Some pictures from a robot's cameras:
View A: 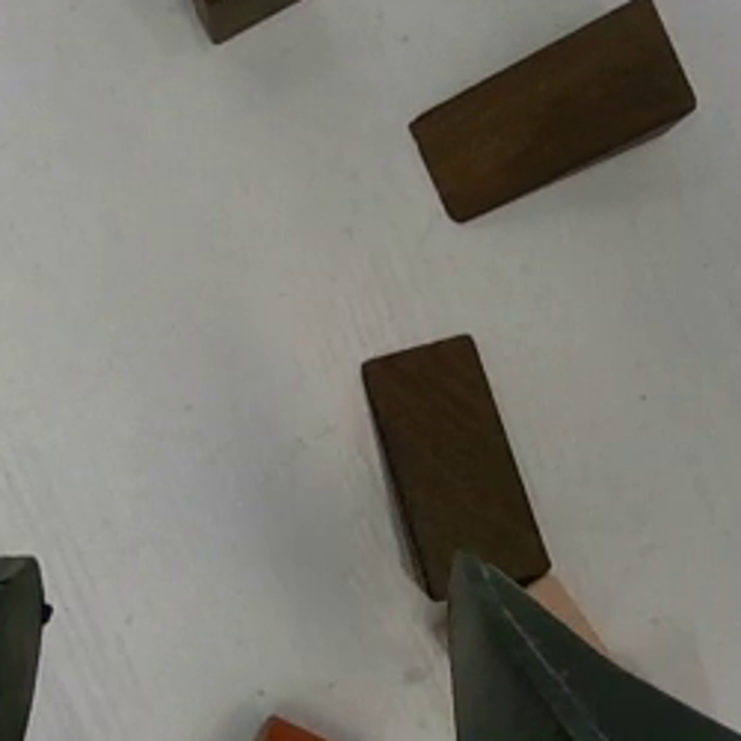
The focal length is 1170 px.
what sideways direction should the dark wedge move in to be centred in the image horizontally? left
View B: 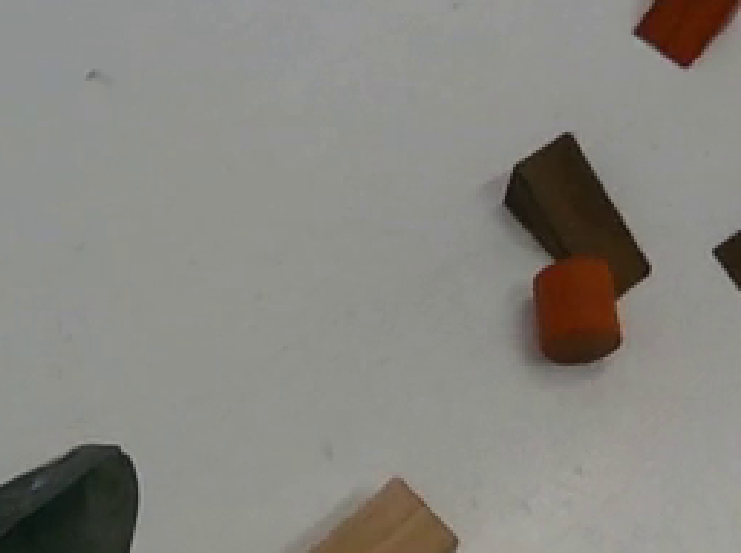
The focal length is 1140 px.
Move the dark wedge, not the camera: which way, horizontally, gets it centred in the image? left
